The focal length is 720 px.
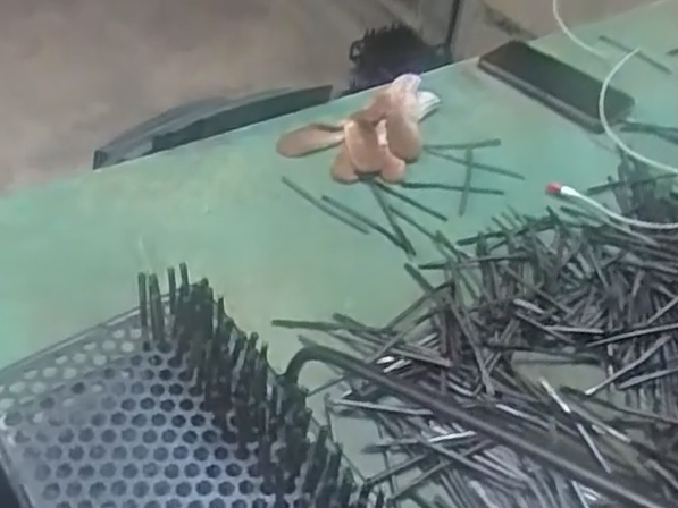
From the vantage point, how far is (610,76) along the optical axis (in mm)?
766

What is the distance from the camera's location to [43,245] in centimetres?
57.1

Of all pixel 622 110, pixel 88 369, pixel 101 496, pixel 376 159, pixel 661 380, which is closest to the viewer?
pixel 101 496

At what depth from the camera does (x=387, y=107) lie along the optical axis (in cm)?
72.0

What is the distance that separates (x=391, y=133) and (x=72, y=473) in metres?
0.452

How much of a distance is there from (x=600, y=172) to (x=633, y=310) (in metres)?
0.178

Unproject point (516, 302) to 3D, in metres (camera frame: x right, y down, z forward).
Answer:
(0.137, 0.037, 0.562)

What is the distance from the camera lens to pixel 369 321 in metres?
0.543

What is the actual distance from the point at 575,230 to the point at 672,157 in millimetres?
180

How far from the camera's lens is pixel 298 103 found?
2.357 ft

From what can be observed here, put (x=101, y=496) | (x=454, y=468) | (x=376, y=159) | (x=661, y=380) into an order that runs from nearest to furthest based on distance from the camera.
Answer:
(x=101, y=496) → (x=454, y=468) → (x=661, y=380) → (x=376, y=159)

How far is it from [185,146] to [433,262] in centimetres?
25.5

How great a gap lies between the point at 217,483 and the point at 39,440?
3.70 inches

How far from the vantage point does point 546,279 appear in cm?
59.7

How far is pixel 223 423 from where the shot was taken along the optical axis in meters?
0.391

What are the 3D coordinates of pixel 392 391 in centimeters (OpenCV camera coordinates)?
(3.7, 9.6, 50.6)

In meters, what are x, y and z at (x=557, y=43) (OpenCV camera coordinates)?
(0.246, -0.238, 0.822)

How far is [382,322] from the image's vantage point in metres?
0.541

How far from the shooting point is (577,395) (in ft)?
1.720

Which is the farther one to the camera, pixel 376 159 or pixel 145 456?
pixel 376 159

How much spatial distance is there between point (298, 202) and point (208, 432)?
0.970 feet

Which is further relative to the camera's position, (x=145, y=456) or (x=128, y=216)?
(x=128, y=216)

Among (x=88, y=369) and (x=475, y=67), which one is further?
(x=475, y=67)
